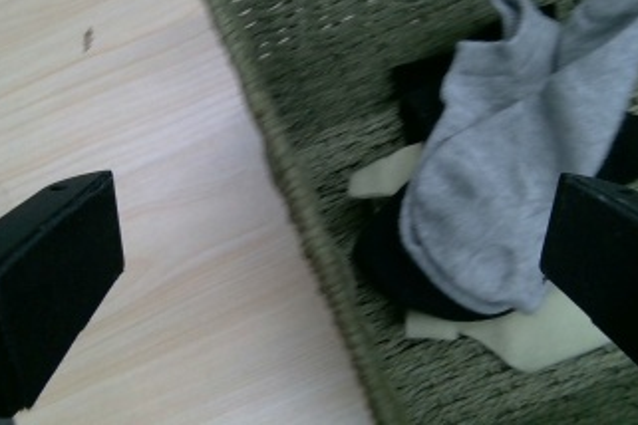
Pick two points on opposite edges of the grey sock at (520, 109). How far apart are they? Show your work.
Real size ≈ 6.9 cm
Edge pixels: (445, 78), (609, 146)
Size in the image = √((609 - 445)² + (146 - 78)²) = 178 px
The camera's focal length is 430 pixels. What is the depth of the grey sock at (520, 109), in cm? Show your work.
Distance from the camera = focal length × real size / size in the image = 430 × 6.9 / 178 = 16.7 cm
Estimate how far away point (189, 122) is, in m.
0.253
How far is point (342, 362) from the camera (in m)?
0.224
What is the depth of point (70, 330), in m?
0.075
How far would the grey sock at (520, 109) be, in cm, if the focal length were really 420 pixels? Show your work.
Distance from the camera = focal length × real size / size in the image = 420 × 6.9 / 178 = 16.3 cm
